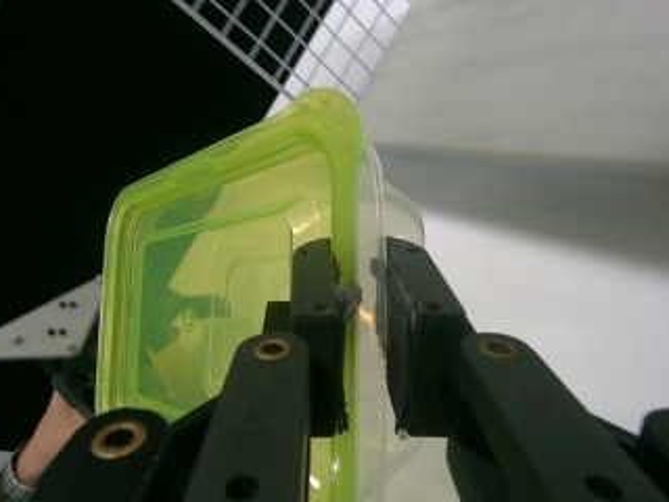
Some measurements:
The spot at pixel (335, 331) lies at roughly 3.1 in from the camera.
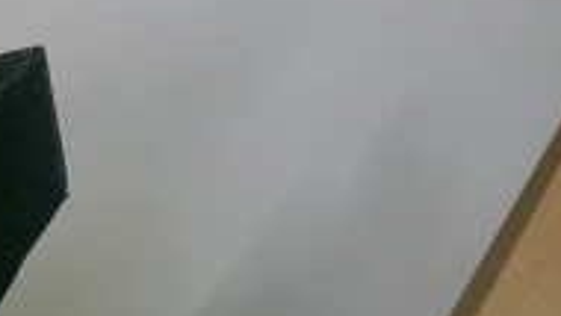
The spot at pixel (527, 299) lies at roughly 6.5 in from the camera.
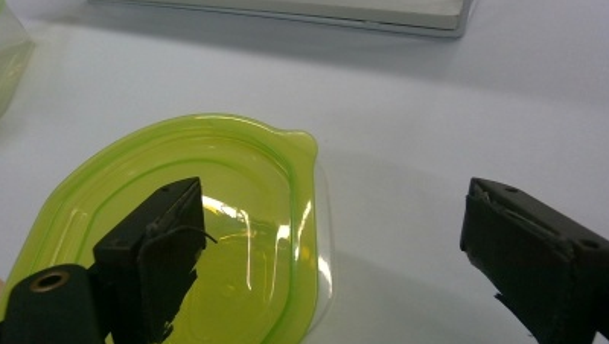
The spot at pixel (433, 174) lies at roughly 6.6 in from the camera.
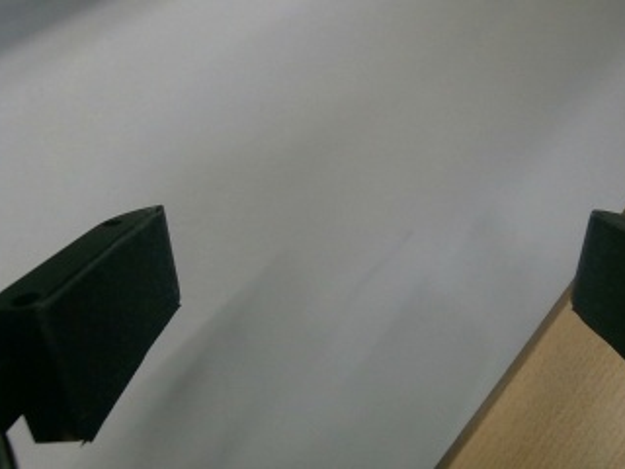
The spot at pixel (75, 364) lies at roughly 2.6 in from the camera.
